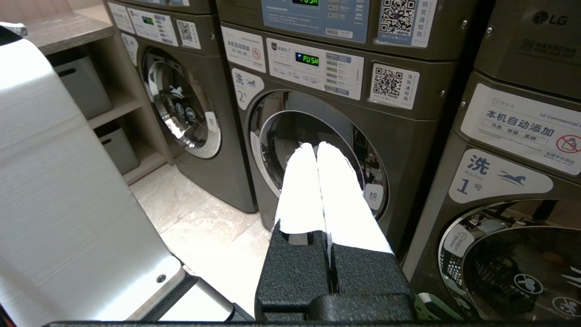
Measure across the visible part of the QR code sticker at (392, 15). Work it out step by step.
Physical size ≈ 5.9 cm
Opposite edges: (381, 14), (413, 18)
Size in the image = sqrt((413 - 381)^2 + (18 - 14)^2) = 32 px
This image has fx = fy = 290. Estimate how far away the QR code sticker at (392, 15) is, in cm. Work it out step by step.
Depth = focal length * physical size / size in the image = 290 * 5.9 / 32 = 53.5 cm
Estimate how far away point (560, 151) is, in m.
0.482
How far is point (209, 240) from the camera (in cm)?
148.1
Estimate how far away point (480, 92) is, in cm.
52.7
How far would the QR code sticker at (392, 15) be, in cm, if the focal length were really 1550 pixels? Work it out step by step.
Depth = focal length * physical size / size in the image = 1550 * 5.9 / 32 = 285.8 cm
